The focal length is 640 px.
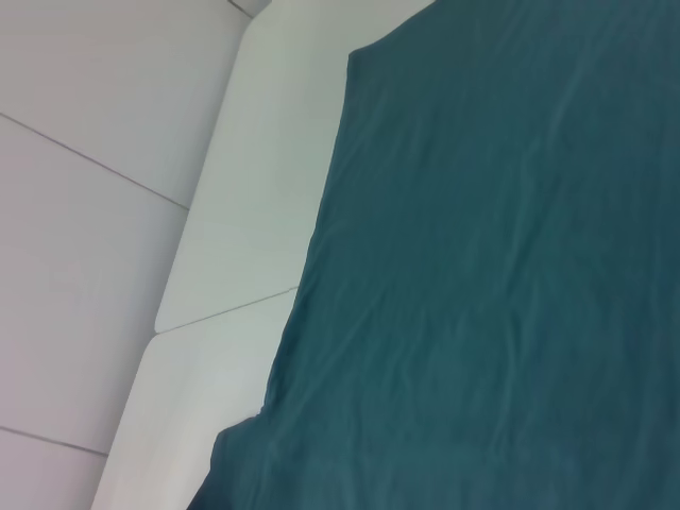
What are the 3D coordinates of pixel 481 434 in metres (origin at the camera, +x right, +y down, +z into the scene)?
(0.083, 0.108, 0.396)

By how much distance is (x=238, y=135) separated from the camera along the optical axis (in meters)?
0.971

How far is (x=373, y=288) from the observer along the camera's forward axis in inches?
21.45

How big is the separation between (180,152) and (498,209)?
685 mm

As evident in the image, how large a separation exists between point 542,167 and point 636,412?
0.189 m

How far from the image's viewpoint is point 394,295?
1.698 feet

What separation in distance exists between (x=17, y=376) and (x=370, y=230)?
53.6 cm

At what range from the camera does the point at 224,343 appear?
2.365 feet

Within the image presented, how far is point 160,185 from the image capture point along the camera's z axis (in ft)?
3.267

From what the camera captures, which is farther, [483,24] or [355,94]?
[355,94]

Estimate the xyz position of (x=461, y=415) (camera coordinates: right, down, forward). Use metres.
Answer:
(0.074, 0.102, 0.414)

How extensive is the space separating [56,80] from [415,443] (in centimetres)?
76.2

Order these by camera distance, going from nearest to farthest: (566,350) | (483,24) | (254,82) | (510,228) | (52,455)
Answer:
1. (566,350)
2. (510,228)
3. (483,24)
4. (52,455)
5. (254,82)

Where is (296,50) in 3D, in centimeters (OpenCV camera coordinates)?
(-7.1, -29.6, 92.4)

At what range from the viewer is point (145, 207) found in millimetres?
974

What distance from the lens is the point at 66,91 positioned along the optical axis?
923mm

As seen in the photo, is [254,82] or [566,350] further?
[254,82]

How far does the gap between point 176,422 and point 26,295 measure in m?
0.291

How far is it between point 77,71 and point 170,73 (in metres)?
0.147

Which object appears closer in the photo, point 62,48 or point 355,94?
point 355,94

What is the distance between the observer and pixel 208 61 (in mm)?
1087

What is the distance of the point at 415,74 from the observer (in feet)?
2.093

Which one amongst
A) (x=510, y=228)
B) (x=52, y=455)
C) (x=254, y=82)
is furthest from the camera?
(x=254, y=82)
